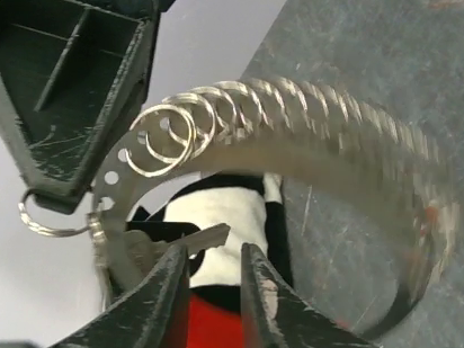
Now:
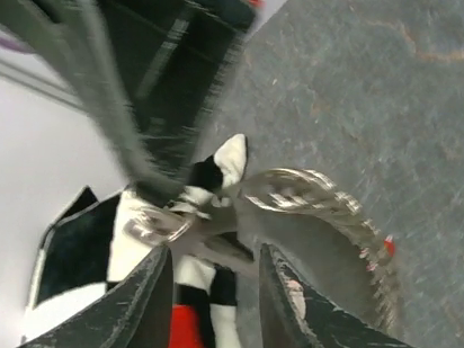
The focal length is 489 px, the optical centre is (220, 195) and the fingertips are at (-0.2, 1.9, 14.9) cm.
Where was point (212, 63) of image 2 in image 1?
[120, 59]
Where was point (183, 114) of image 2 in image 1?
[86, 115]
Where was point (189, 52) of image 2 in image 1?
[98, 54]
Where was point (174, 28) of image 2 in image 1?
[72, 34]
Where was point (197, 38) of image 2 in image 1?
[103, 38]
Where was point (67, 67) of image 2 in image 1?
out of view
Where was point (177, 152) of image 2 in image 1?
[70, 153]
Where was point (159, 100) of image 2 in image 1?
[60, 107]
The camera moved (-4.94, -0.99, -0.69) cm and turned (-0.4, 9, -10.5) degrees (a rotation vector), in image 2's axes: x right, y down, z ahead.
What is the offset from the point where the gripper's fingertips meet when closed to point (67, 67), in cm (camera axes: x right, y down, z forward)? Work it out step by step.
Match in image 1: out of view, so can't triangulate
Depth ≈ 17.8 cm
Right of the camera = (x - centre x) × depth / focal length = (67 - 220) × 17.8 / 489 = -5.6 cm
Down from the camera = (y - centre y) × depth / focal length = (67 - 195) × 17.8 / 489 = -4.7 cm
From the fingertips = (right, down, depth) - fingertips = (-5.6, -4.7, 17.8) - (-0.2, 1.9, 14.9) = (-5.4, -6.6, 2.9) cm
Would the fingertips close on that exact spot? no
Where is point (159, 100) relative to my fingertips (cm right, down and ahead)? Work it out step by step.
Match in image 1: (60, 107)
Lens distortion: small
Without the rotation = (60, 107) rotated by (0.4, -9, 10.5) degrees = (-9, 61)
Disparity in x = -9 - 159 = -168 px
Pixels from centre = -9 - 220 = -229 px
Depth = (focal length × move right - pixels from centre × move ahead) / disparity = (489 × (-4.94) - (-229) × (-0.69)) / (-168) = (-2415.66 - 158.01) / (-168) = -2573.67 / (-168) = 15.3 cm
Right of the camera = (x - centre x) × depth / focal length = (159 - 220) × 15.3 / 489 = -1.9 cm
Down from the camera = (y - centre y) × depth / focal length = (100 - 195) × 15.3 / 489 = -3.0 cm
From the fingertips = (right, down, depth) - fingertips = (-1.9, -3.0, 15.3) - (-0.2, 1.9, 14.9) = (-1.7, -4.9, 0.4) cm
Would the fingertips close on that exact spot? no
